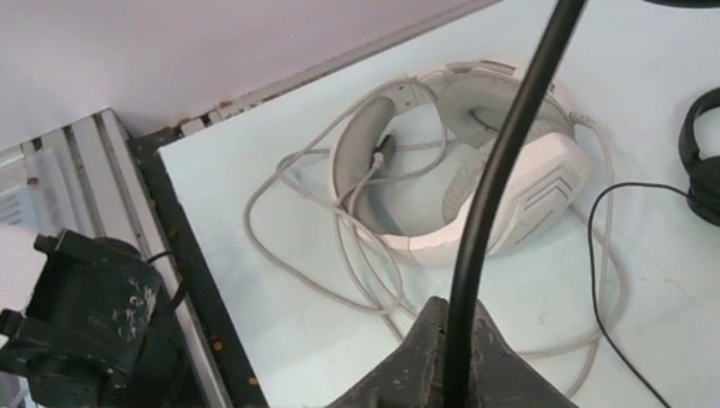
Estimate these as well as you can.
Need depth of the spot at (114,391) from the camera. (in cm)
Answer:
It's 37.9 cm away.
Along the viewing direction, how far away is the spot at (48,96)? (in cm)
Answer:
Looks like 63.3 cm.
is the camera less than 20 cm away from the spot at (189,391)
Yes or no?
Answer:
No
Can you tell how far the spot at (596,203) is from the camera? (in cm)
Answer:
It's 48.8 cm away.
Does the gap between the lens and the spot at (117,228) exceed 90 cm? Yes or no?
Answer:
No
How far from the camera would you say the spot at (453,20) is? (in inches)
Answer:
28.2 in or so.
